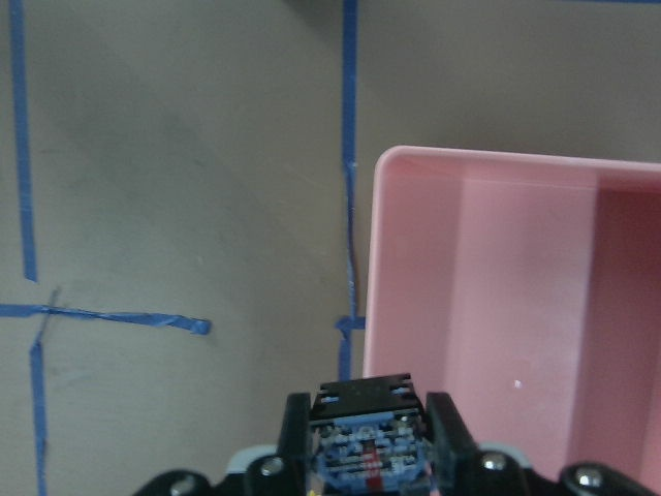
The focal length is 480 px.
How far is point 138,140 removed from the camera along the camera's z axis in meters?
0.345

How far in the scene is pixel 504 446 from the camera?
0.365 metres

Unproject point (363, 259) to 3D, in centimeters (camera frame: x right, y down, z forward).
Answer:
(2.3, 0.7, 35.1)

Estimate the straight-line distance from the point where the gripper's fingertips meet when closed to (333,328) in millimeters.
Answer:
198

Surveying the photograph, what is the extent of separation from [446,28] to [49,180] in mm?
304

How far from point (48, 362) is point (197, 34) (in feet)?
0.884

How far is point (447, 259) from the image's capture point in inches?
13.70

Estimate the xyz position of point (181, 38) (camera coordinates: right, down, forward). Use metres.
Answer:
(-0.106, -0.148, 0.335)

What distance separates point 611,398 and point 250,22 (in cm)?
38.1

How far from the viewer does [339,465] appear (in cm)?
14.1

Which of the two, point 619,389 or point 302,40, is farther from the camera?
point 619,389

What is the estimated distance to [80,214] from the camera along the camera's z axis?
353mm

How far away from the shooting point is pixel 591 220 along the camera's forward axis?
13.52 inches

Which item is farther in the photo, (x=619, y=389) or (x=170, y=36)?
(x=619, y=389)

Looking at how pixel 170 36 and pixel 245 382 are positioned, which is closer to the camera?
pixel 170 36

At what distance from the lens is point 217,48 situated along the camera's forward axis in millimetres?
336

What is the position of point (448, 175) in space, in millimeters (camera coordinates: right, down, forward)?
(82, -52, 337)

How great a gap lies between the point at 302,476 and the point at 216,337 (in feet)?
0.832

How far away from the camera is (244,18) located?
333 mm

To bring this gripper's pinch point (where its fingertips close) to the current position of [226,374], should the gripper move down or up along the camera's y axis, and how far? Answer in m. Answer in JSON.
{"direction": "down", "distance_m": 0.037}

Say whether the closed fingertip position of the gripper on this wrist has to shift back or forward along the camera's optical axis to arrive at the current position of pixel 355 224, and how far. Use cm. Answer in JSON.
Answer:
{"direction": "forward", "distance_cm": 18.8}

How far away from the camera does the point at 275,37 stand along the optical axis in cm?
33.4

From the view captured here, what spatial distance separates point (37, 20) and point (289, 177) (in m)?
0.209

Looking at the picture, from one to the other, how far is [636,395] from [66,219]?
0.445 meters

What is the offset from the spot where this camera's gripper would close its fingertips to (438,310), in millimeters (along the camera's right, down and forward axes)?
(66, -13, 192)
